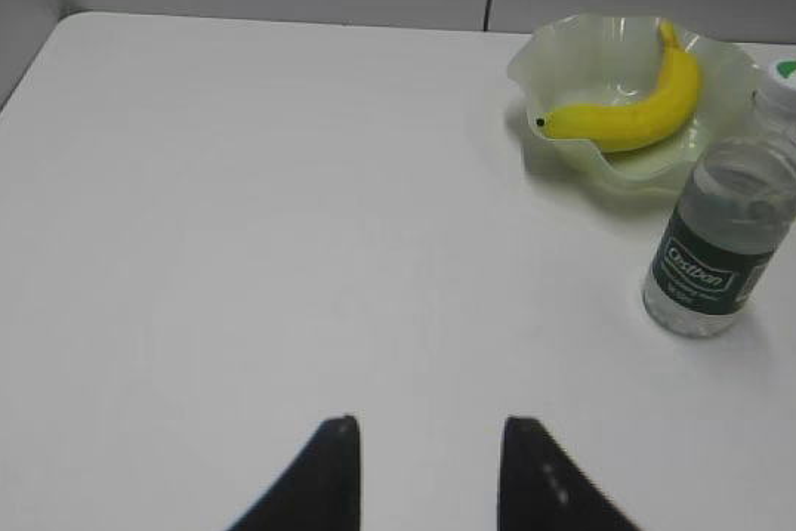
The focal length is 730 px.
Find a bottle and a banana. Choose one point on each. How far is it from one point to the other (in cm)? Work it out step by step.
Bottle: at (743, 197), depth ≈ 38.4 cm
Banana: at (622, 127), depth ≈ 55.3 cm
Difference in the image plane ≈ 7.3 cm
Depth difference = 55.3 − 38.4 = 16.9 cm
Distance = √(difference in the image plane² + depth difference²) = √(7.3² + 16.9²) = 18.4 cm
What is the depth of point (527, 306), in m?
0.470
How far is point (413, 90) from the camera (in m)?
0.634
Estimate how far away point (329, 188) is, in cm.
53.9
